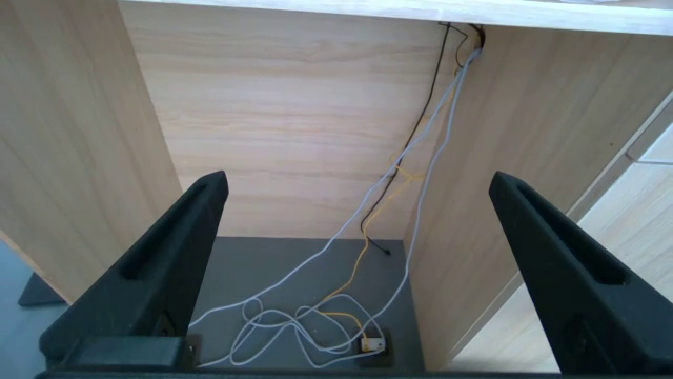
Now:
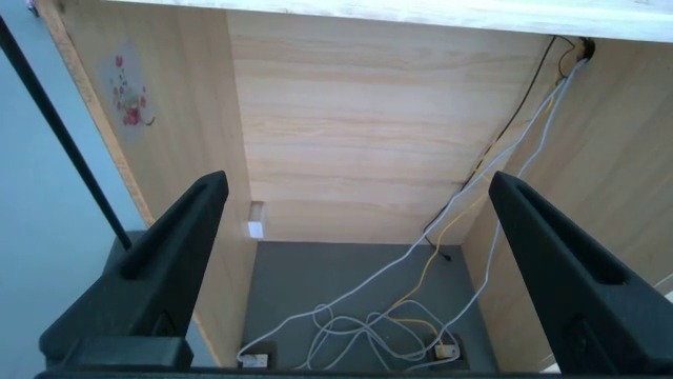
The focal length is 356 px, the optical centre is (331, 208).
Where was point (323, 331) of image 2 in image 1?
[250, 324]
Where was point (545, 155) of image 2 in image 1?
[454, 146]
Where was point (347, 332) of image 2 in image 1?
[274, 325]
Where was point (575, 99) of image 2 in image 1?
[473, 89]
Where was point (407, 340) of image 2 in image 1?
[333, 333]
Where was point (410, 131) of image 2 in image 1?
[326, 123]
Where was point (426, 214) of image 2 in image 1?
[361, 208]
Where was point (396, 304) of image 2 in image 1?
[328, 298]
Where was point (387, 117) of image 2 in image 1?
[300, 109]
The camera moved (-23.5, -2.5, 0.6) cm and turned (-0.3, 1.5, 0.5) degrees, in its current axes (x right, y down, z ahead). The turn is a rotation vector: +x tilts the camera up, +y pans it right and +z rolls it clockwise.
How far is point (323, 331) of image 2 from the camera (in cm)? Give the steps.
Match in image 1: (250, 324)
Lens distortion: small
With the camera's turn undone = (250, 324) rotated by (0.3, -1.5, -0.5) degrees = (241, 323)
Disparity in x = 241 - 323 = -82 px
Pixels from centre = 241 - 331 = -90 px
Depth = (focal length * move right - pixels from centre * move ahead) / disparity = (356 * (-23.5) - (-90) * 0.6) / (-82) = (-8366 - (-54)) / (-82) = -8312 / (-82) = 101.4 cm
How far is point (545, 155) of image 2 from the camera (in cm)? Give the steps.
Match in image 1: (454, 146)
Lens distortion: small
With the camera's turn undone = (454, 146) rotated by (0.3, -1.5, -0.5) degrees = (443, 144)
Disparity in x = 443 - 545 = -102 px
Pixels from centre = 443 - 331 = 112 px
Depth = (focal length * move right - pixels from centre * move ahead) / disparity = (356 * (-23.5) - 112 * 0.6) / (-102) = (-8366 - 67.2) / (-102) = -8433.2 / (-102) = 82.7 cm
